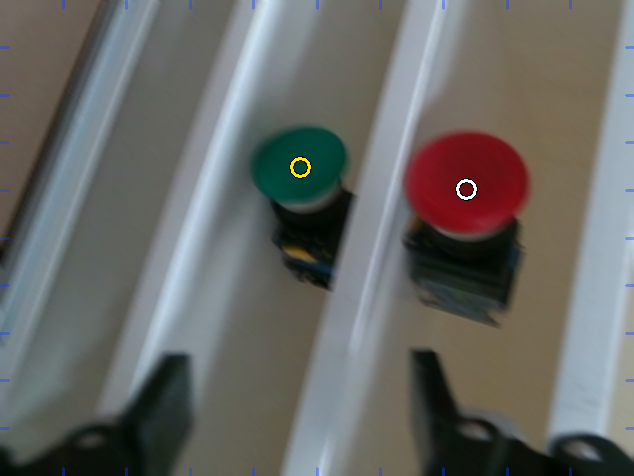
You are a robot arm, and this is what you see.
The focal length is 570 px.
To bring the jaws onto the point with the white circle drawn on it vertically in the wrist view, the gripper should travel 52 mm up.
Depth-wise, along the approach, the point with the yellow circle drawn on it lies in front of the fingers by 74 mm.
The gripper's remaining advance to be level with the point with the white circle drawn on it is 19 mm.
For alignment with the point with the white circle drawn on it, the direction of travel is right.
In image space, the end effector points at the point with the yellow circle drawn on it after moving up.
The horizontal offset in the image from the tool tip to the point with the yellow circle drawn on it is 5 mm to the left.
